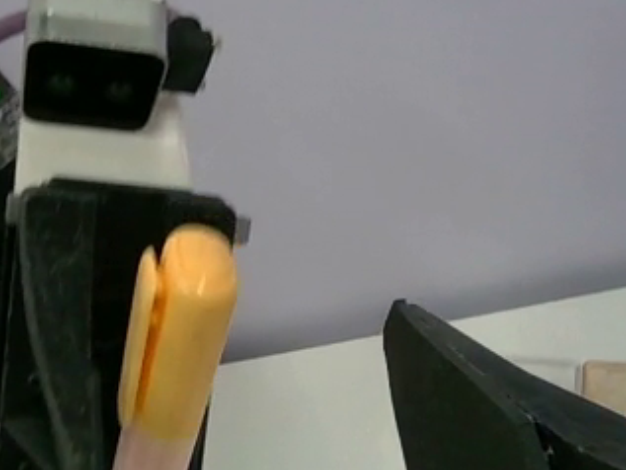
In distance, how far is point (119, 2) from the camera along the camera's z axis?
8.95 inches

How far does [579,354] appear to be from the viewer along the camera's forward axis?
2.247 ft

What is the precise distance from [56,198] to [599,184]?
1.903 feet

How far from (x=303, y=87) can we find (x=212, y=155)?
98mm

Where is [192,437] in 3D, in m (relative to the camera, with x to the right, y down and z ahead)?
(-0.028, 0.047, 0.179)

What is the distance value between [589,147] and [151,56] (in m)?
0.53

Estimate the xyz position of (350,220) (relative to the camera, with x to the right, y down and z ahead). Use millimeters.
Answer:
(32, -13, 714)

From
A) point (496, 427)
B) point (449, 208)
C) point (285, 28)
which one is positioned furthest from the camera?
point (449, 208)

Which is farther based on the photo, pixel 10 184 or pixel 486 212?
pixel 486 212

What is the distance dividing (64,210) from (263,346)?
584 mm

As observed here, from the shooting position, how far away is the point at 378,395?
0.69 m

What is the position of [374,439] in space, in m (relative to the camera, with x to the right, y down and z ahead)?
(0.048, 0.167, 0.653)

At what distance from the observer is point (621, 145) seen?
26.96 inches

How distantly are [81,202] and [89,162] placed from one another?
2.0 cm

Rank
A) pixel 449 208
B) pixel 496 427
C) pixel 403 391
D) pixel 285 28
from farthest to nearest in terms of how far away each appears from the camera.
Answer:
pixel 449 208
pixel 285 28
pixel 403 391
pixel 496 427

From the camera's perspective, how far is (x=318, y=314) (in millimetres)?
772

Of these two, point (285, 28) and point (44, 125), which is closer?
point (44, 125)

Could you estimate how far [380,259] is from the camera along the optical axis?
0.74 metres

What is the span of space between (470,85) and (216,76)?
8.10 inches

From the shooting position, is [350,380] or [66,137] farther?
[350,380]

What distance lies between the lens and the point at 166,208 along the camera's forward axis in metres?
0.23

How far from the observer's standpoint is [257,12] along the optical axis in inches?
23.82

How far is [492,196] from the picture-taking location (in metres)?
0.71
